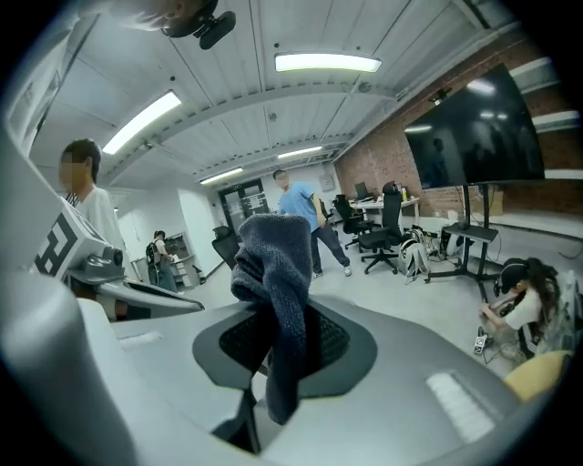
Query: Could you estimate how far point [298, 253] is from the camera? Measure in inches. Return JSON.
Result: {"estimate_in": 3.6}
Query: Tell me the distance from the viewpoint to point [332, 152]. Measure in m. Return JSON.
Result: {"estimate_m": 4.201}
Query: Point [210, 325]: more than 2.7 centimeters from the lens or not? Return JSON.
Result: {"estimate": true}
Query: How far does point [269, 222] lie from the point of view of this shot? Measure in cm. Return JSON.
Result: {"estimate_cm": 9.5}
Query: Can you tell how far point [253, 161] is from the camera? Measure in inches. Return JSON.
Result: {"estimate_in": 132.6}
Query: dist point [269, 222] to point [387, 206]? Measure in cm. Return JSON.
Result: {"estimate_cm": 201.2}
